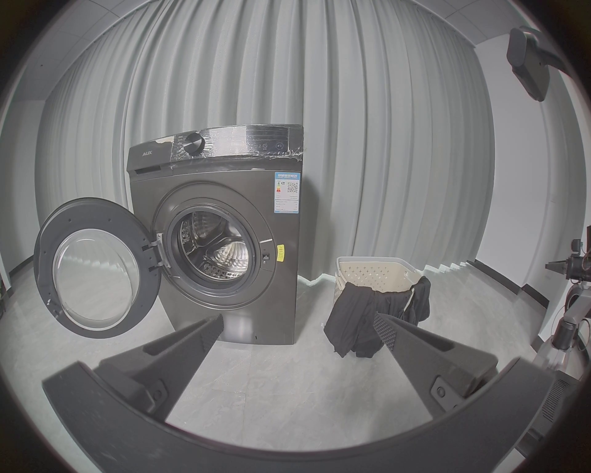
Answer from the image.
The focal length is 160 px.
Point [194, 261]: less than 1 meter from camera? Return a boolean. True
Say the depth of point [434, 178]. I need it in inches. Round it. 39 inches.
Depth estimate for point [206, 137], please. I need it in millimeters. 364 millimeters.
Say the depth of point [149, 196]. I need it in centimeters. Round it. 41 centimeters.
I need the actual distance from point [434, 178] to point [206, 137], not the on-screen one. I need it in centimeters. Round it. 153 centimeters.
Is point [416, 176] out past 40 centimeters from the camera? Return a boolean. True
